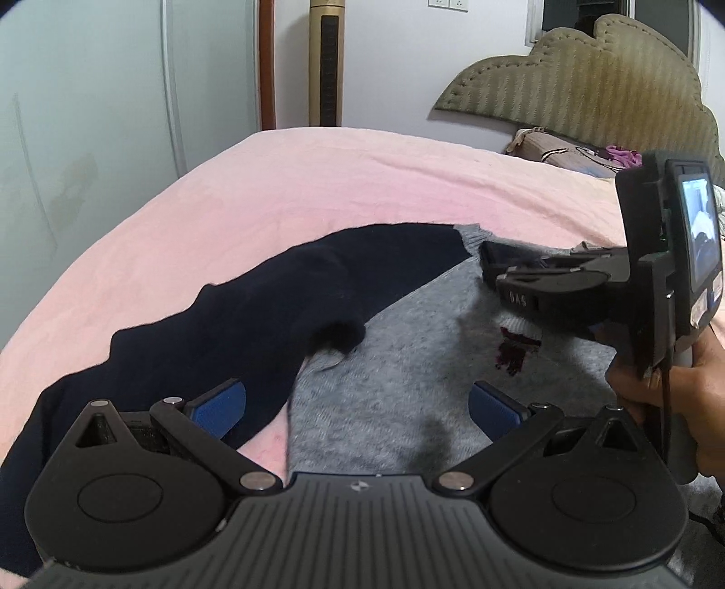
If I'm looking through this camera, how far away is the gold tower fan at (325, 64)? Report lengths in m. 1.050
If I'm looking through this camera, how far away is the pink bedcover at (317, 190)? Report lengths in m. 0.390
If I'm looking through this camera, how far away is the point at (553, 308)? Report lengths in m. 0.156
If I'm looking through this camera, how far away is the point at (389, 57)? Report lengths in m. 1.184
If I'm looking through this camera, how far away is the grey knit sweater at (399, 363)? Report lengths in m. 0.223
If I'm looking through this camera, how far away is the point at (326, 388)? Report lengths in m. 0.198
